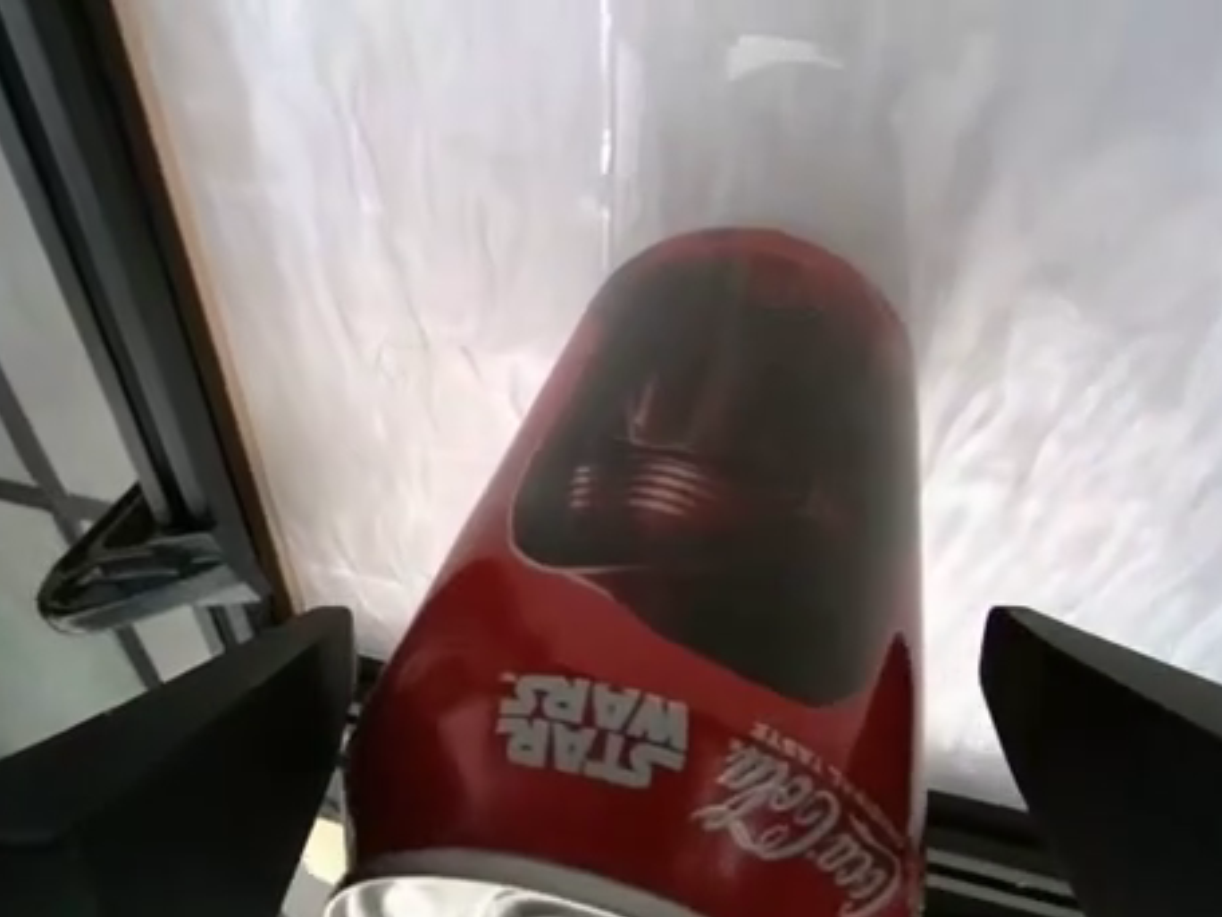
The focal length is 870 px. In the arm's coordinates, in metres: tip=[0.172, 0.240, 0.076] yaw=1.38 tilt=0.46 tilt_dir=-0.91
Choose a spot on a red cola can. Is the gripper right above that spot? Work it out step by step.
Red cola can: pixel (711, 510)
Where the gripper would land: (658, 642)
Offset right in the picture ≈ 0.004 m
Offset up in the picture ≈ 0.018 m
Picture right, in the arm's axes = (cos(yaw), sin(yaw)) = (cos(1.38), sin(1.38)) = (0.190, 0.982)
Picture up, in the arm's axes = (-sin(yaw), cos(yaw)) = (-0.982, 0.190)
Move = offset right * picture right + offset up * picture up = 0.004 * (0.190, 0.982) + 0.018 * (-0.982, 0.190) = (-0.017, 0.007) m
New position = tip + move = (0.172, 0.240) + (-0.017, 0.007) = (0.155, 0.247) m
Distance to move = sqrt((-0.017)^2 + 0.007^2) = 0.018 m
Lined up (within 0.02 m)? 0.018 < 0.02, so yes
